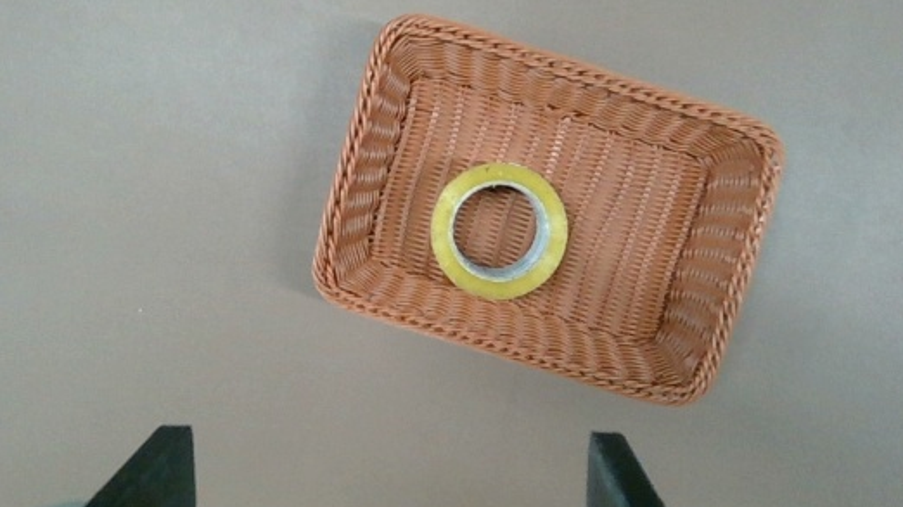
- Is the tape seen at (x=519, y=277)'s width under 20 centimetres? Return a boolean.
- true
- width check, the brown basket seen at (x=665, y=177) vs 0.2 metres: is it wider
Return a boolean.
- true
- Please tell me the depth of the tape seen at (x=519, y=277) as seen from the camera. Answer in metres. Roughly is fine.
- ~0.58 metres
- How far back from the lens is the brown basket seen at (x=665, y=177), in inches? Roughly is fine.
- ~24 inches
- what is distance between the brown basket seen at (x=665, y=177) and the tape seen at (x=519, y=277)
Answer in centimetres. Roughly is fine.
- ~16 centimetres
